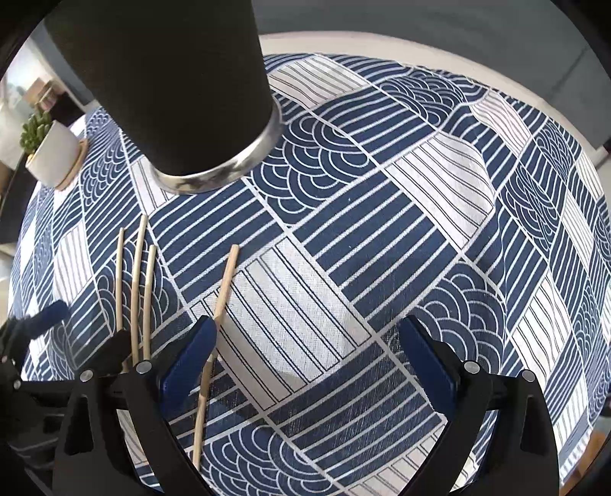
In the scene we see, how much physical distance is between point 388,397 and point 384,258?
0.252 ft

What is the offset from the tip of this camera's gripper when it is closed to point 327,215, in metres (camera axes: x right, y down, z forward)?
(0.011, -0.059, 0.004)

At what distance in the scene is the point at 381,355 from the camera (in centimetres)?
11.0

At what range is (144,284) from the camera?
13.0 centimetres

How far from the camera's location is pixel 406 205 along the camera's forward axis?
0.13 meters

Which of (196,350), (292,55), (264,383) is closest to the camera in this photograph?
(196,350)

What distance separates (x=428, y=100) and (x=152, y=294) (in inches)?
10.55

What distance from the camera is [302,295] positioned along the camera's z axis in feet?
0.40

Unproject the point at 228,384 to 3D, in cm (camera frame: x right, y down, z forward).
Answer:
(-4.2, 7.1, 11.0)

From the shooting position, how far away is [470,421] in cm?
4.1

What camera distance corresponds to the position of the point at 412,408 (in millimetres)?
100

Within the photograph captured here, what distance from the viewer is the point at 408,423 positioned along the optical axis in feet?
0.32

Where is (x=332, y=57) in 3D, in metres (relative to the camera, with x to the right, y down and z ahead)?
(0.028, -0.207, 0.182)

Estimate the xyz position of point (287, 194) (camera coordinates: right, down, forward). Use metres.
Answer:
(-0.010, -0.036, 0.139)

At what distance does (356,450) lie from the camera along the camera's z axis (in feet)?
0.31

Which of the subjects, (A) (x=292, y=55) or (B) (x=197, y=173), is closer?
(B) (x=197, y=173)

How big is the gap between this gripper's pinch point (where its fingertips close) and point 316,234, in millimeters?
48

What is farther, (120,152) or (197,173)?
(120,152)

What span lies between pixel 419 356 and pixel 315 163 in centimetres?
12.5

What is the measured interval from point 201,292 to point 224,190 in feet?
0.22

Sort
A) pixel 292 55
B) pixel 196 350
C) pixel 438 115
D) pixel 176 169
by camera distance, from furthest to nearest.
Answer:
pixel 292 55, pixel 438 115, pixel 176 169, pixel 196 350

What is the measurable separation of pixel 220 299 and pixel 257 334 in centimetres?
2.8

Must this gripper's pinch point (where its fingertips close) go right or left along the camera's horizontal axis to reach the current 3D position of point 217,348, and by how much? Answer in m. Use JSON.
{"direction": "left", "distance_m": 0.049}

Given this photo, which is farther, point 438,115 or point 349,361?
point 438,115

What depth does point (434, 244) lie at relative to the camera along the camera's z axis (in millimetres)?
124

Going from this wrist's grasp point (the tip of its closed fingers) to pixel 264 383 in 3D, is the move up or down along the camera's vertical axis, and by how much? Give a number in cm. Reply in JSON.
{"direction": "down", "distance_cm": 3.2}

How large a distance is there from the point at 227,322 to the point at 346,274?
70 mm
